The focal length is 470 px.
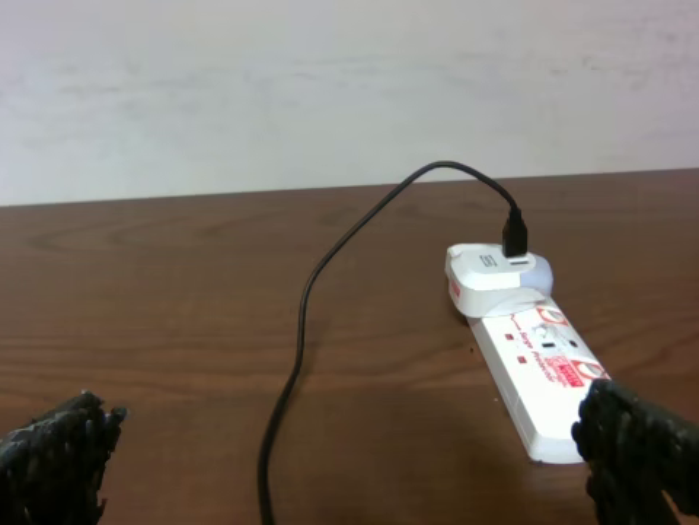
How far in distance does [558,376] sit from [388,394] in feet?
0.34

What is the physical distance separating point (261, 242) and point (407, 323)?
19.5cm

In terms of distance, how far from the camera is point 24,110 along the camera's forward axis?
537 millimetres

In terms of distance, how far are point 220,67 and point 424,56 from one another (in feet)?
0.76

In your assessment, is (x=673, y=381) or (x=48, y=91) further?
(x=48, y=91)

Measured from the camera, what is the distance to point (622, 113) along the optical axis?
59.1cm

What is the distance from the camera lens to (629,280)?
1.381ft

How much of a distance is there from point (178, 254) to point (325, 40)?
286 millimetres

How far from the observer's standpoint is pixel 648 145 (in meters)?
0.61

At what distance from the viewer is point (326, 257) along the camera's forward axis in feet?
1.43

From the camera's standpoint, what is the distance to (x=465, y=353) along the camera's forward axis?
34.5cm

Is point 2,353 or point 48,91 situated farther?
point 48,91

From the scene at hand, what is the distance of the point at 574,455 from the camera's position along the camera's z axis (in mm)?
262

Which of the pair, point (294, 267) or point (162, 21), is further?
point (162, 21)

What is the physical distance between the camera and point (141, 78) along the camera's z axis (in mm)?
529

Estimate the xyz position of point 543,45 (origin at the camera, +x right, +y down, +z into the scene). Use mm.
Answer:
(221, -247, 544)

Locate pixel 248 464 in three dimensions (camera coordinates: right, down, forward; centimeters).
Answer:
(-5.9, 11.7, 27.2)

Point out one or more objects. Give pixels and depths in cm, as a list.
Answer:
- white wall (305, 88): 55.0 cm
- strip (546, 363): 29.9 cm
